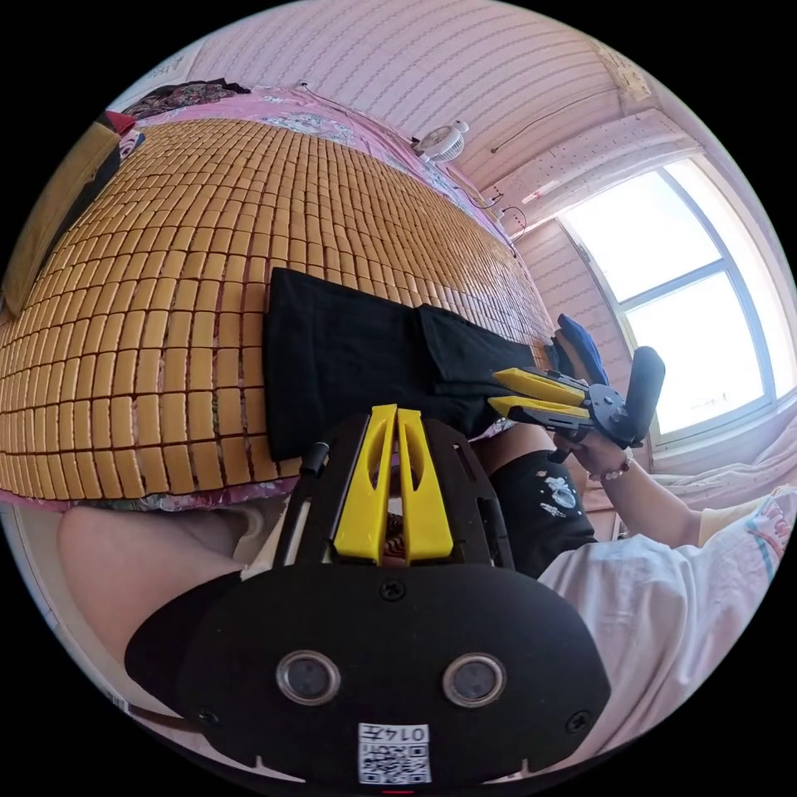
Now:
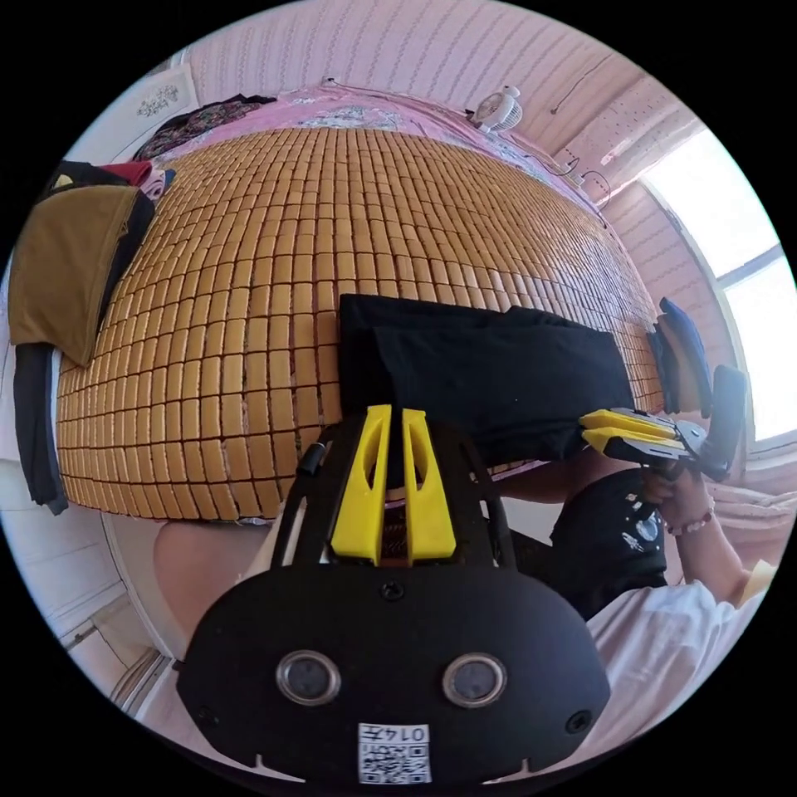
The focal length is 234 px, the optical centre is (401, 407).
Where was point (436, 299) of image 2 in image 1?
[357, 287]
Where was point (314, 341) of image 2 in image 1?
[240, 307]
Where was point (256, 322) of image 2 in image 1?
[186, 283]
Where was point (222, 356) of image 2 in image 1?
[147, 311]
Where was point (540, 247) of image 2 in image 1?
[453, 264]
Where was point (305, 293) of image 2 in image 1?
[238, 264]
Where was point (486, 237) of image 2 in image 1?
[406, 247]
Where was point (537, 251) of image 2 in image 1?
[449, 266]
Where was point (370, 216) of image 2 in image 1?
[308, 211]
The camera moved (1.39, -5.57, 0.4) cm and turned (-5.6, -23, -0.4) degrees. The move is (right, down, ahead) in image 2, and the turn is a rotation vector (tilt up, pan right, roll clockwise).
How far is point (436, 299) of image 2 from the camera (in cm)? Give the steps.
In image 1: (357, 287)
Lens distortion: too large to triangulate
Estimated depth ≈ 27.8 cm
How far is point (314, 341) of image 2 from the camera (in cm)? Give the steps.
In image 1: (240, 307)
Lens distortion: too large to triangulate
Estimated depth ≈ 23.0 cm
